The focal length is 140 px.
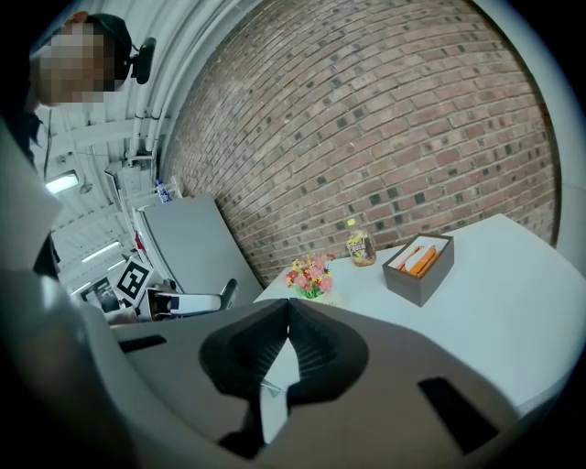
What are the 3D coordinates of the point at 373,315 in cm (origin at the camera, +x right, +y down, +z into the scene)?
(22.5, 23.4, 31.8)

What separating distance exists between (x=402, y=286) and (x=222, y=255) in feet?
3.364

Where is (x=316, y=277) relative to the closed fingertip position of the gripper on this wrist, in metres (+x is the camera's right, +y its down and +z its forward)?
(0.073, 0.072, 0.259)

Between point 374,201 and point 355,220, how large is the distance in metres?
0.120

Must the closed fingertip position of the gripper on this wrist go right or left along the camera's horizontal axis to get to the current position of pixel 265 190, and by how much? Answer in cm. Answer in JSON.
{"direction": "left", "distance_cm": 15.3}

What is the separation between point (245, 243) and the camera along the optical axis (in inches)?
42.42

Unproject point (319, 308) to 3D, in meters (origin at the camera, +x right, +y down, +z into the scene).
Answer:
(0.018, 0.052, 0.087)

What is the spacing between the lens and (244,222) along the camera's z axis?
987 mm

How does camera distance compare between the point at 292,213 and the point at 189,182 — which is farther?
the point at 189,182

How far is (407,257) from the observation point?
0.351 metres

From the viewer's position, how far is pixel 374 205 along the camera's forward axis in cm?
54.8

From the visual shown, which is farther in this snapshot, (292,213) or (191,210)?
(191,210)

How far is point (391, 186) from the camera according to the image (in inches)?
19.13

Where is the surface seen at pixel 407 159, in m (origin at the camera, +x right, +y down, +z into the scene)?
(0.456, -0.282, 0.415)

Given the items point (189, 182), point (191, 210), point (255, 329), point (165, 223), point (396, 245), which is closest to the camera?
point (255, 329)

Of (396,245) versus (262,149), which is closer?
(396,245)

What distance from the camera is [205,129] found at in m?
0.839

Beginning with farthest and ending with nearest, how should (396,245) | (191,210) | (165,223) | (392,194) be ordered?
(191,210)
(165,223)
(396,245)
(392,194)

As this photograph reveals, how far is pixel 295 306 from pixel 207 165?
126.4 cm

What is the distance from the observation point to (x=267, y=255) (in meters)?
0.999

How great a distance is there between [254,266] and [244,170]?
2.488 feet

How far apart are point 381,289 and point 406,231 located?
1.036 feet

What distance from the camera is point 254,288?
1.051 meters

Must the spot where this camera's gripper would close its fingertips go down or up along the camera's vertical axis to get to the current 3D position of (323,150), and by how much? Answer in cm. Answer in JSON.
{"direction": "up", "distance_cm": 41.5}

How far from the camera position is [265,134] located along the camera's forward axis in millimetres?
653

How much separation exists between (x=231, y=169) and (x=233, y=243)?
54.6cm

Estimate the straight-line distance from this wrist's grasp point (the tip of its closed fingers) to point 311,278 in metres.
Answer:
0.310
